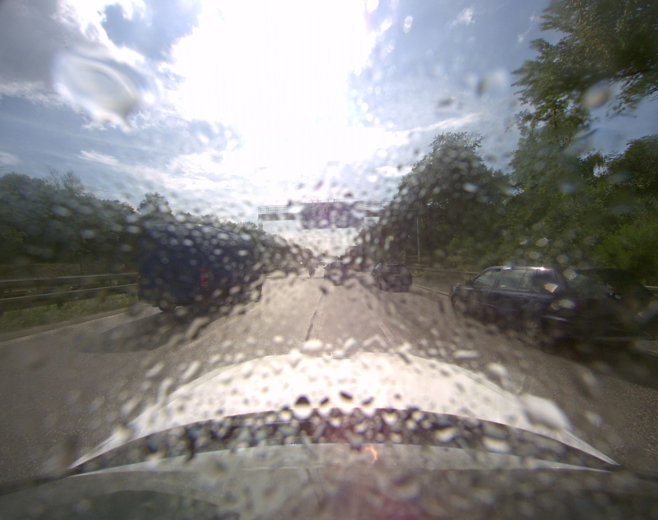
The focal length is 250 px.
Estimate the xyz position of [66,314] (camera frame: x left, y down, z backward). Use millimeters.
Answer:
(7440, 1548, -6849)

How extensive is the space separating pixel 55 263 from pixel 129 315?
64.4 metres

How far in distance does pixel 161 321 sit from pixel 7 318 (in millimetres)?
3593

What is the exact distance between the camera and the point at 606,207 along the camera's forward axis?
13.5m

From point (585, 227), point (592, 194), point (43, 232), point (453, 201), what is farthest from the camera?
point (43, 232)

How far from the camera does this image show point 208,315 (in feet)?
21.9

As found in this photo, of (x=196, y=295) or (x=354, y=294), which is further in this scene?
(x=354, y=294)

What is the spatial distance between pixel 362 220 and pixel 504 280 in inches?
1033

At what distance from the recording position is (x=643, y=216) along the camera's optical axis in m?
11.3

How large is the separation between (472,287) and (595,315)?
2.45 m

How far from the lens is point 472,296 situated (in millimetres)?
5989

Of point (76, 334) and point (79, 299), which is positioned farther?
point (79, 299)

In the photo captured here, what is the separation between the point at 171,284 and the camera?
6471mm

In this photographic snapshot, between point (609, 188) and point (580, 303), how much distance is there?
15.8 meters

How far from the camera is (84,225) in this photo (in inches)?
1683

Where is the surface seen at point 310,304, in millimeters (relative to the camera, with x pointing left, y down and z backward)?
(801, 1594, -8581)

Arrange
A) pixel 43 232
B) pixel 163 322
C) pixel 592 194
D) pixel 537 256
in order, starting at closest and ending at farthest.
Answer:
pixel 163 322, pixel 537 256, pixel 592 194, pixel 43 232

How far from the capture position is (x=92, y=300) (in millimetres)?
8543

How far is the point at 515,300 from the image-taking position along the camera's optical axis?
4.60 metres

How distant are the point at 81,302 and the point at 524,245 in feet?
76.1

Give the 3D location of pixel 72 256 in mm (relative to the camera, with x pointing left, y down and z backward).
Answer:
(51364, -392, -48478)

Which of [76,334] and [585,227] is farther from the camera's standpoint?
[585,227]

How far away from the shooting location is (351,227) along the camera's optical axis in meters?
31.0
